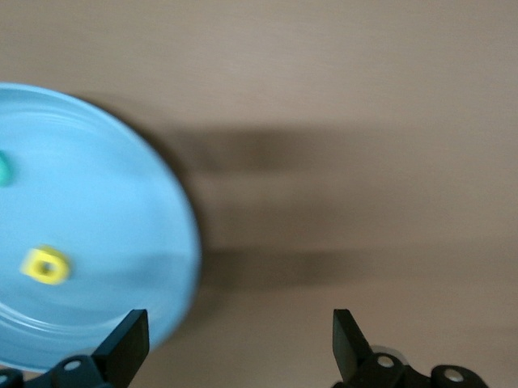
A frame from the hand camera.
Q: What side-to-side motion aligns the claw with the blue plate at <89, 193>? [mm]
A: left by 103 millimetres
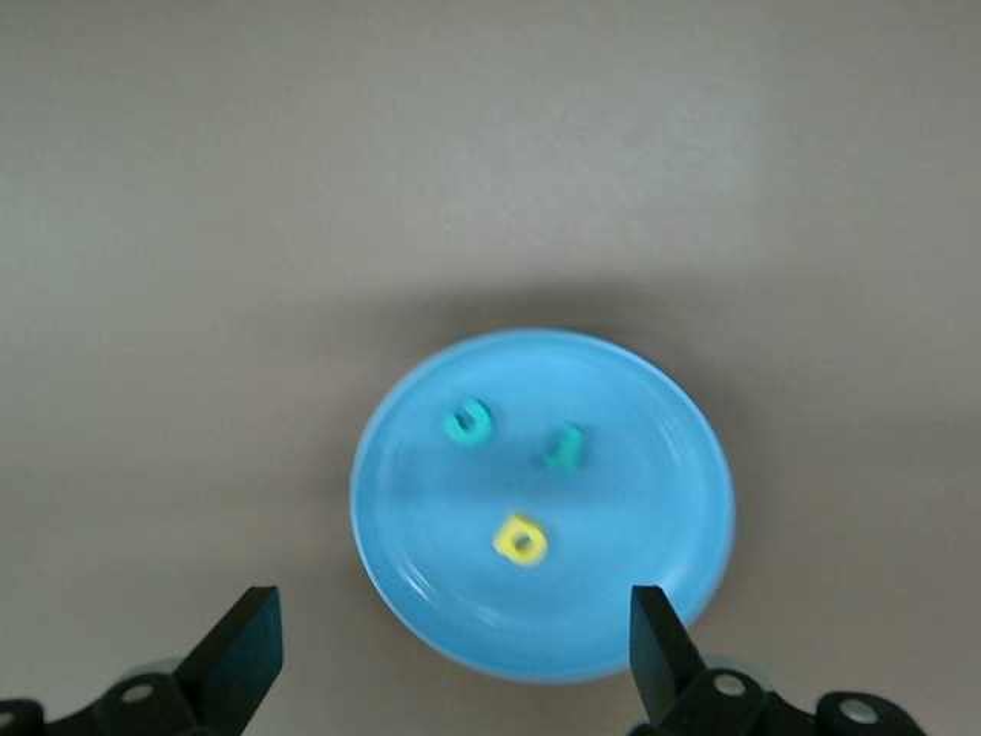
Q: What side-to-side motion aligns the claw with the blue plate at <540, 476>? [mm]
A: right by 35 millimetres
